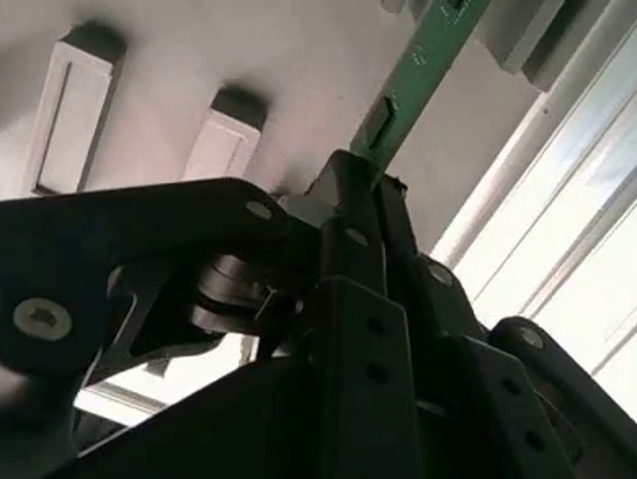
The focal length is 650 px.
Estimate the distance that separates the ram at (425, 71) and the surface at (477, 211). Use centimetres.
8.2 centimetres

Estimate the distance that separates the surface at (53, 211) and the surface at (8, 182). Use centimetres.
14.9 centimetres

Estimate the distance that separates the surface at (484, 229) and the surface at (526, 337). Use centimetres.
11.4 centimetres

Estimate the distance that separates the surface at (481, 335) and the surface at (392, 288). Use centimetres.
2.0 centimetres

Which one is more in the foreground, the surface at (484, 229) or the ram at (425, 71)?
the ram at (425, 71)

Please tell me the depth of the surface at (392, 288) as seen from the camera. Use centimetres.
12.8 centimetres

